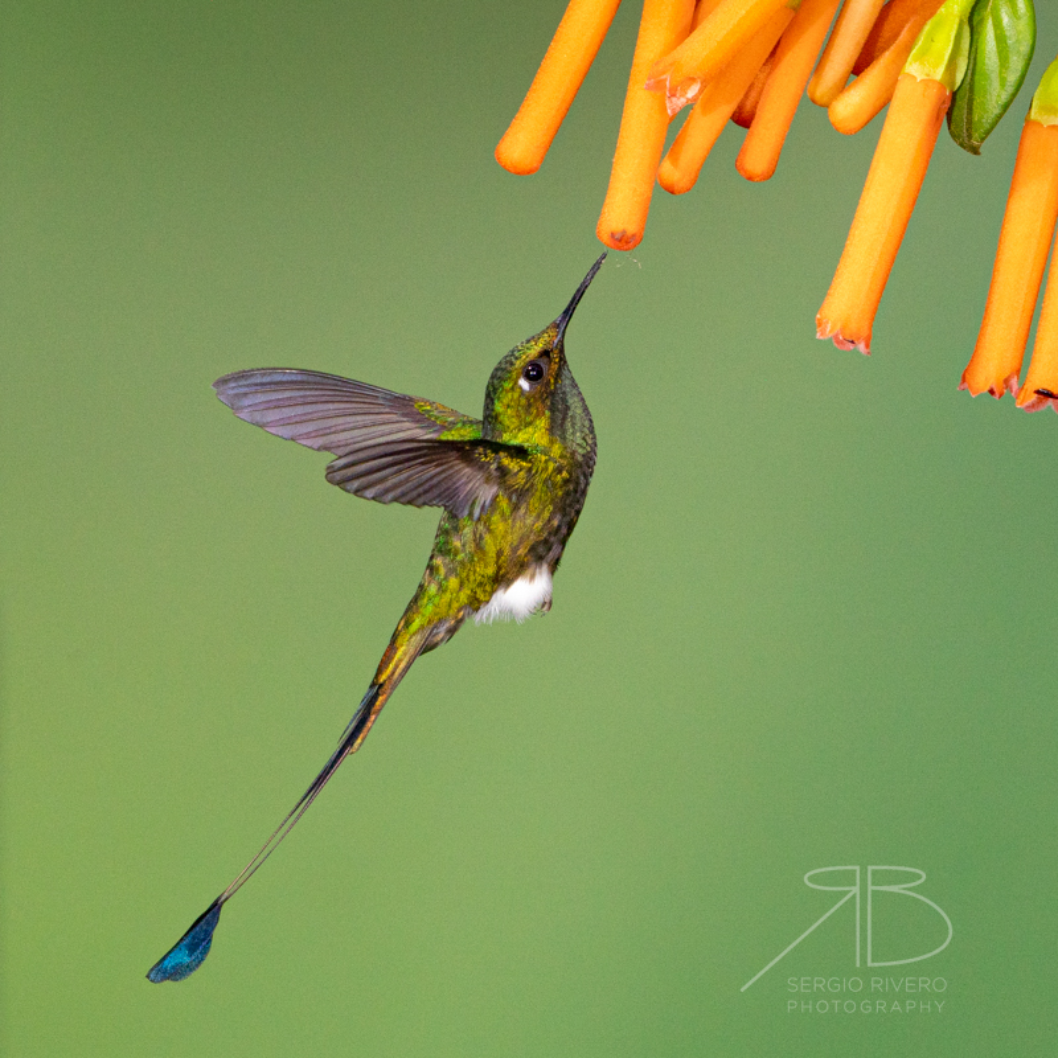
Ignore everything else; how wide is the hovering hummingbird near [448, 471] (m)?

0.053 m

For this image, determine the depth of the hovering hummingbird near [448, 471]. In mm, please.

232 mm

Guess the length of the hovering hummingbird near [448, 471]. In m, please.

0.115 m

